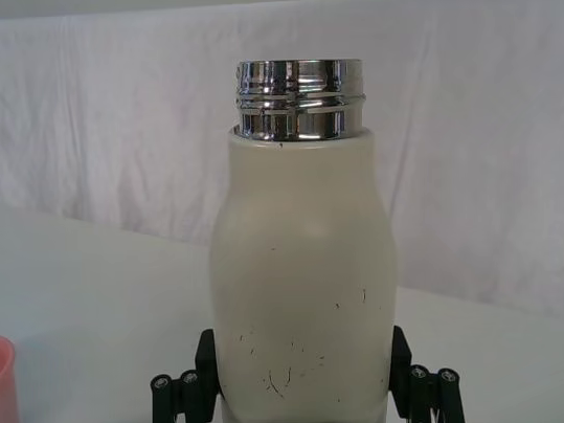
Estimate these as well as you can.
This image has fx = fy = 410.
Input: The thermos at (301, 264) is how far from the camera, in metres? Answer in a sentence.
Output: Looking through the camera, the thermos at (301, 264) is about 0.118 m away.
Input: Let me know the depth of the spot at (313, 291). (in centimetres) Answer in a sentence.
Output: The distance from the camera to the spot at (313, 291) is 12.0 cm.
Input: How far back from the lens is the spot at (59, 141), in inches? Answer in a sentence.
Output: The z-distance from the camera to the spot at (59, 141) is 27.8 in.
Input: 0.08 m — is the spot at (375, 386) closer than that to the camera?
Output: no
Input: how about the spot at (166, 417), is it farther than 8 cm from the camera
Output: yes
